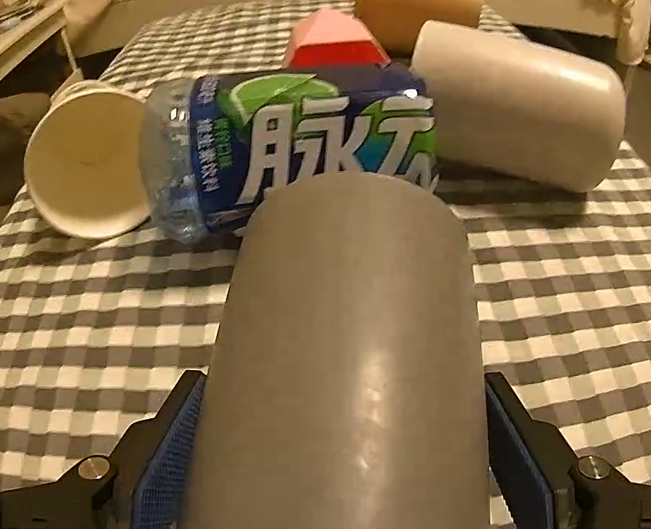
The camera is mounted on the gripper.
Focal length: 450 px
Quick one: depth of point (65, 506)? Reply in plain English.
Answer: The distance from the camera to point (65, 506) is 6.2 cm.
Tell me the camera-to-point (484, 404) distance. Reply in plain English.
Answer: Point (484, 404) appears at a camera distance of 9.6 cm.
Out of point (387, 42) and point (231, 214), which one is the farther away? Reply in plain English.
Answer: Depth comparison of point (387, 42) and point (231, 214): the farther is point (387, 42).
